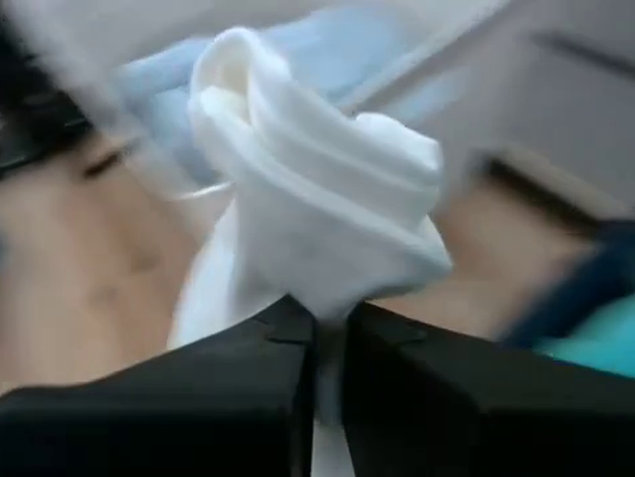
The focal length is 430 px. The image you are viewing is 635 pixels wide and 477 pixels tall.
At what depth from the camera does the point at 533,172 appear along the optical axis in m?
0.45

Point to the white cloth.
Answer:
(298,270)

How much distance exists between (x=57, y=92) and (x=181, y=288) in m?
0.36

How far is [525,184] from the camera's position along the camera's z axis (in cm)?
45.2

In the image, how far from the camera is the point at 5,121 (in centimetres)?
54.9

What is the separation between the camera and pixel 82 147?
0.60 meters

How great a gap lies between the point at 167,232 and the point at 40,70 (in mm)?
291

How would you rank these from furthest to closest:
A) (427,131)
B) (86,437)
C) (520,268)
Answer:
(520,268), (427,131), (86,437)

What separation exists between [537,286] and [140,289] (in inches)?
15.31

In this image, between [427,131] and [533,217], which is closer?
[427,131]

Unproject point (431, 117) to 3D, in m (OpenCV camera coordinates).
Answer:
(0.078, -0.083, 0.304)

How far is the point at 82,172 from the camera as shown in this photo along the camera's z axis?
0.57 m

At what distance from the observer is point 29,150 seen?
578mm

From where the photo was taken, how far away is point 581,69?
1.840 feet

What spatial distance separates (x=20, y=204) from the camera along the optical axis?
0.55 meters

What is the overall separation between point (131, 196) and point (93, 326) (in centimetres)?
17.6

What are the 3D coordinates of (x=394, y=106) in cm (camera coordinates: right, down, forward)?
(4.6, -7.9, 26.4)

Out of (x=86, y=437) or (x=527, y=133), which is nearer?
(x=86, y=437)
